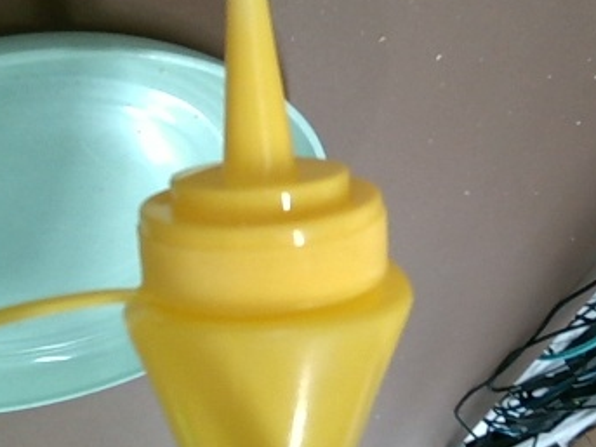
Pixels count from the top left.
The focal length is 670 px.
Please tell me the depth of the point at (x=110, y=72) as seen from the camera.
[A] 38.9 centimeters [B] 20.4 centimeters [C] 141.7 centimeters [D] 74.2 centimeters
B
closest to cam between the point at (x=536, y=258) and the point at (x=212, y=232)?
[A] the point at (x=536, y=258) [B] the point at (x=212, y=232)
B
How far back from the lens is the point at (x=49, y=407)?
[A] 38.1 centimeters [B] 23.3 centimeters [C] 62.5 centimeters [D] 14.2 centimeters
A
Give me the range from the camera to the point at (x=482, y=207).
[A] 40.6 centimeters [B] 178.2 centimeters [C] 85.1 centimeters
A
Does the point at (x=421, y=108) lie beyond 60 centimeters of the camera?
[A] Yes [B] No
B
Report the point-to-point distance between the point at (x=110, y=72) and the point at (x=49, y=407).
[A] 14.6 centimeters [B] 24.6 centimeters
B
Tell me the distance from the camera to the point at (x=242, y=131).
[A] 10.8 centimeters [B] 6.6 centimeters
A
